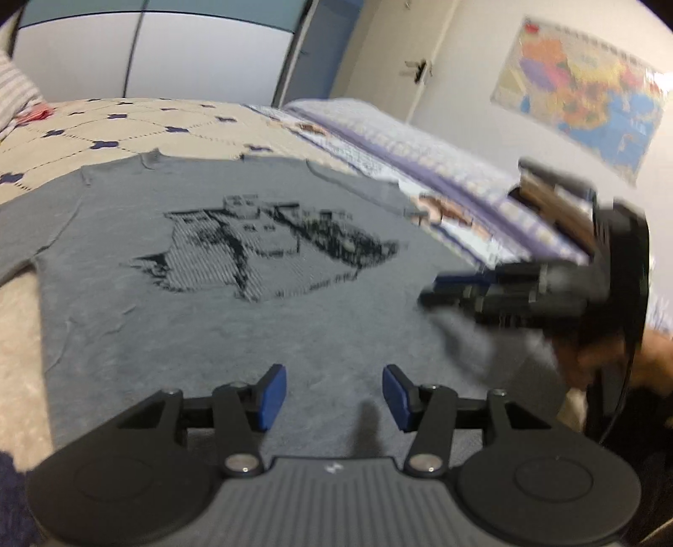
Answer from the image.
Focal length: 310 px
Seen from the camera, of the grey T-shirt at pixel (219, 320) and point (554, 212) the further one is point (554, 212).
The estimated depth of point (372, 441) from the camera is 15.2 centimetres.
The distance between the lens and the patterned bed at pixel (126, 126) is 50.8 centimetres.
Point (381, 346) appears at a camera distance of 21.6 centimetres.
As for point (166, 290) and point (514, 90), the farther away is point (514, 90).
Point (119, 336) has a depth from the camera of 14.4 centimetres.
